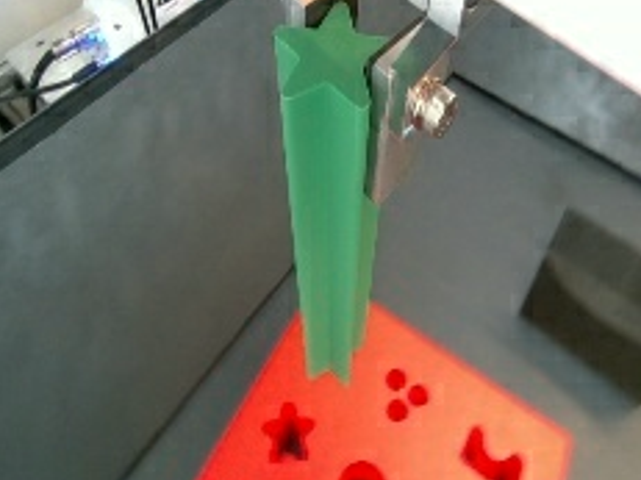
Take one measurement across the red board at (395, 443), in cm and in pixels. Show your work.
Actual size ≈ 27.1 cm
Edge pixels: (220, 443), (570, 443)
Size in the image = 570 − 220 = 350 px
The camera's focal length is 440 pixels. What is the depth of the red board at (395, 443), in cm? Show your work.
Depth = focal length × actual size / size in the image = 440 × 27.1 / 350 = 34.1 cm
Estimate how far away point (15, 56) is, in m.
0.673
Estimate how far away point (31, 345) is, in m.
0.336
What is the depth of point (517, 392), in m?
0.406
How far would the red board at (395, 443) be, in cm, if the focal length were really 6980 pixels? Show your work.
Depth = focal length × actual size / size in the image = 6980 × 27.1 / 350 = 540.5 cm
